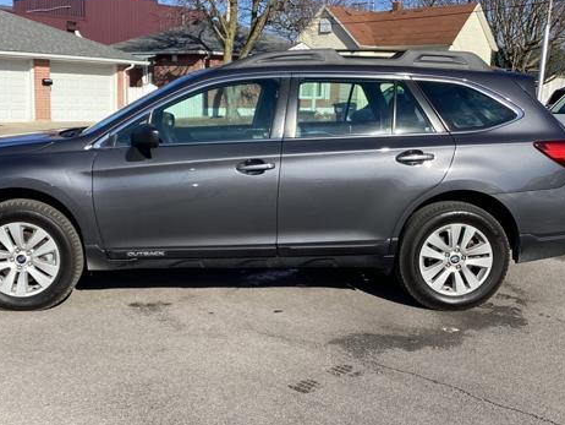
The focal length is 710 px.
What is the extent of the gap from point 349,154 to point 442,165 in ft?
2.20

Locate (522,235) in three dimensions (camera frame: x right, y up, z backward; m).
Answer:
(1.76, -0.17, -5.31)

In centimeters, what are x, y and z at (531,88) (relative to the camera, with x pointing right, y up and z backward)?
(190, 95, -555)

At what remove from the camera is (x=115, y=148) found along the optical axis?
4.96 metres

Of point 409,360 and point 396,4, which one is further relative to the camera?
point 396,4

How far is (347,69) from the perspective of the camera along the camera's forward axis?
17.5ft

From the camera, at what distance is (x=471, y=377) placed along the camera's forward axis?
418 cm

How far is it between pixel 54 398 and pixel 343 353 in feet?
5.80

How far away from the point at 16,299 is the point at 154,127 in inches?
61.9

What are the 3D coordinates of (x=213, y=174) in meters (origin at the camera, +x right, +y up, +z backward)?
(-0.48, 0.26, -4.95)

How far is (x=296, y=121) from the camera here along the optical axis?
512 centimetres

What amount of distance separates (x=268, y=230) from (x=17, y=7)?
51355 mm

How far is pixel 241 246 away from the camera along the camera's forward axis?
5.08 metres

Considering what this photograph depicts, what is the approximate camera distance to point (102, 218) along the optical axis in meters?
4.93

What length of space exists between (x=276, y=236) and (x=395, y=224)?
863 millimetres

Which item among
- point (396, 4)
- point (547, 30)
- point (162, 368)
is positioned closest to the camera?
point (162, 368)

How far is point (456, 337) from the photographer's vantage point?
4.84 meters

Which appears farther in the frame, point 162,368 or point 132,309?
point 132,309

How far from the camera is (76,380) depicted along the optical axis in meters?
3.94

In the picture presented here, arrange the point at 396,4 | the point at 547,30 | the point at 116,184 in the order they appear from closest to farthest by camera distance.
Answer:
the point at 116,184
the point at 547,30
the point at 396,4

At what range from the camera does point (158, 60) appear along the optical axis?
33.7 metres

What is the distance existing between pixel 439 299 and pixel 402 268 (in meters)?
0.36

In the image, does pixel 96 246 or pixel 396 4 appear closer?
pixel 96 246
